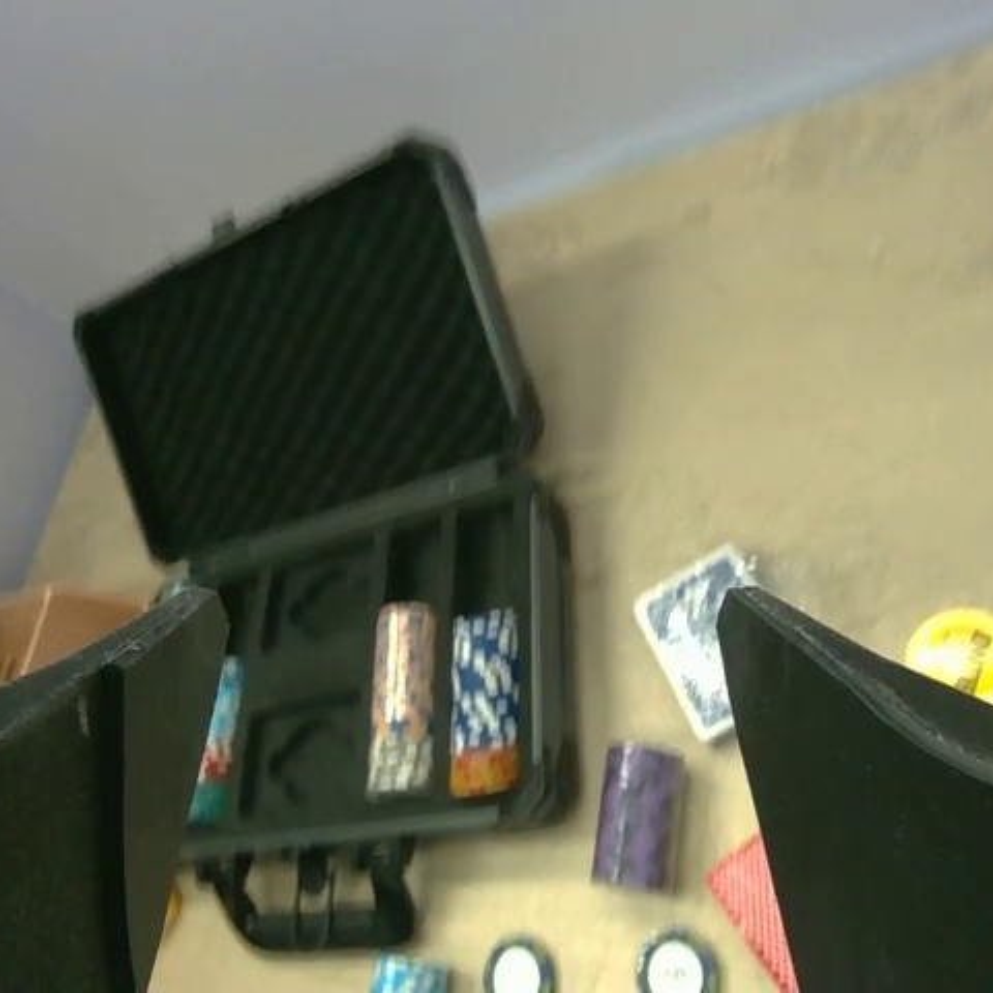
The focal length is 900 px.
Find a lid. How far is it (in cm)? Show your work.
Position in the image: (307, 371)
Edges: (259, 222), (346, 502)
Size in pixels = sqrt((346 - 259)^2 + (502 - 222)^2) = 293 px
Real size: about 19.9 cm
Depth = focal length * real size / size in pixels = 900 * 19.9 / 293 = 61.1 cm
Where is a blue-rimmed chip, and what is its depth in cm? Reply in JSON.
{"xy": [520, 952], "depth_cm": 46.7}
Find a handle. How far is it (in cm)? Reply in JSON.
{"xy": [313, 929], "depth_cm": 51.9}
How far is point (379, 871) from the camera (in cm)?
48.8
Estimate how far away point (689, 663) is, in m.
0.475
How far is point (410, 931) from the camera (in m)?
0.494
